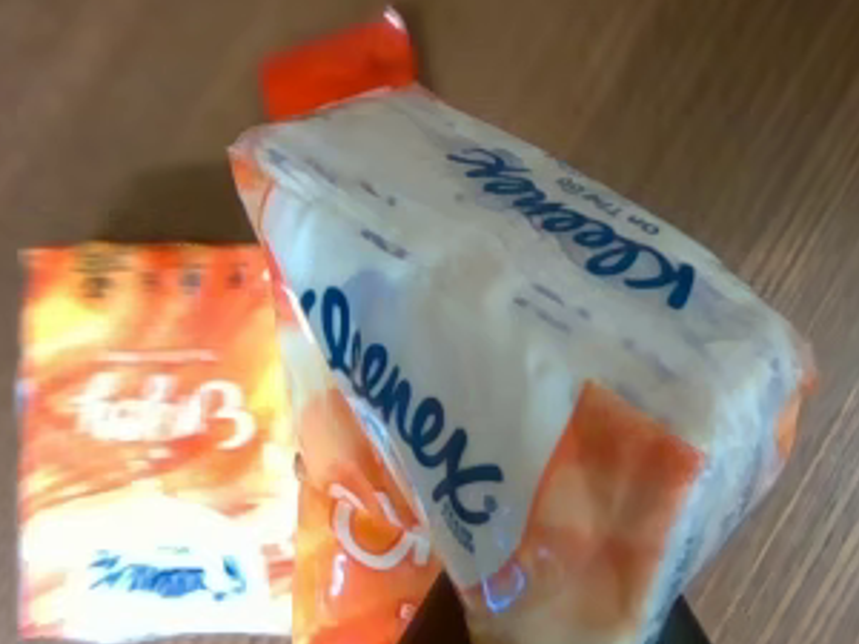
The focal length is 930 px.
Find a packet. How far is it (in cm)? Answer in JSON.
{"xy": [156, 439], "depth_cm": 19.1}
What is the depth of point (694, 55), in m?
0.222
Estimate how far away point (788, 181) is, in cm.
22.2
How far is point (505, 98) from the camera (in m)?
0.215
